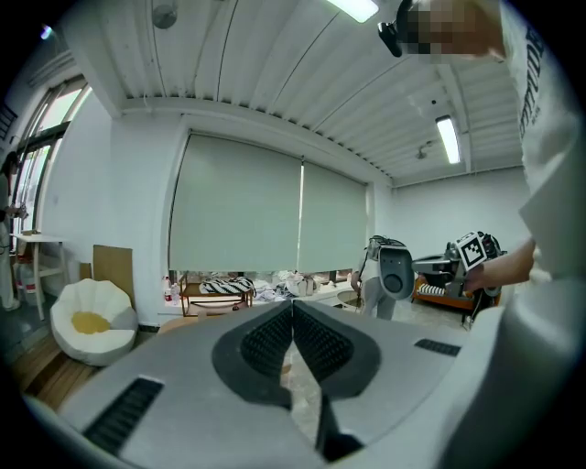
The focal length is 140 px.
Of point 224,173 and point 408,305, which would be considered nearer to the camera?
point 224,173

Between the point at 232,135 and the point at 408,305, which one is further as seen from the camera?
the point at 408,305

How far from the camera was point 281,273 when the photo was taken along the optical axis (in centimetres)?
216.0

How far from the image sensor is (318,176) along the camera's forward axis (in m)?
2.246

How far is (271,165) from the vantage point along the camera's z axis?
187.1 centimetres

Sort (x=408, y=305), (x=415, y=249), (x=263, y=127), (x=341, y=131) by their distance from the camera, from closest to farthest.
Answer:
(x=263, y=127) → (x=341, y=131) → (x=408, y=305) → (x=415, y=249)

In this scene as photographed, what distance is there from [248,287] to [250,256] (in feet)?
1.733

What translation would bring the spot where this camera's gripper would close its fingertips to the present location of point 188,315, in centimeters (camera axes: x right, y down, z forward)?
(-96.6, 69.4, 88.4)

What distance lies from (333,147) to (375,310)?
93.96 inches

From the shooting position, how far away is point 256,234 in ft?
5.884

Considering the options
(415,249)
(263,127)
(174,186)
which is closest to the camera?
(174,186)

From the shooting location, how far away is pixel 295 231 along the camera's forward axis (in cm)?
205.1

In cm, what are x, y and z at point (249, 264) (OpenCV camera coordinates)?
(-55.6, 38.7, 174.9)

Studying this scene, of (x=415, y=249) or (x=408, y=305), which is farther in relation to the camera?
(x=415, y=249)

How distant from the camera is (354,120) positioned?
59.55 inches

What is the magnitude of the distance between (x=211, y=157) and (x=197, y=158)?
0.189 m

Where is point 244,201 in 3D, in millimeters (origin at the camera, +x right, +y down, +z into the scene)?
(-610, -438, 1717)

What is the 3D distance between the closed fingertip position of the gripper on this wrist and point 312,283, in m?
1.963

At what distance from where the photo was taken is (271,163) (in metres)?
1.871

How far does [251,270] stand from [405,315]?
260.0 cm

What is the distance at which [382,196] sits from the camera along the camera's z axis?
2.852m

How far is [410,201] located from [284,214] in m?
3.104

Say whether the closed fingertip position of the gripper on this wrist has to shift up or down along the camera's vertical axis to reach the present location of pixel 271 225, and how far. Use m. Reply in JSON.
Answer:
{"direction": "up", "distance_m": 0.177}

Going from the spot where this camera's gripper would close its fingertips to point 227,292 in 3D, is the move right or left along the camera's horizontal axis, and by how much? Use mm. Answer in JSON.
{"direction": "left", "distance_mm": 596}

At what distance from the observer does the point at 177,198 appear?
1.346m

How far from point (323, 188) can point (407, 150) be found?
5.733 feet

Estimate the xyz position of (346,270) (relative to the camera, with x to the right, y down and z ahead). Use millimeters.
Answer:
(1098, 725, 2635)
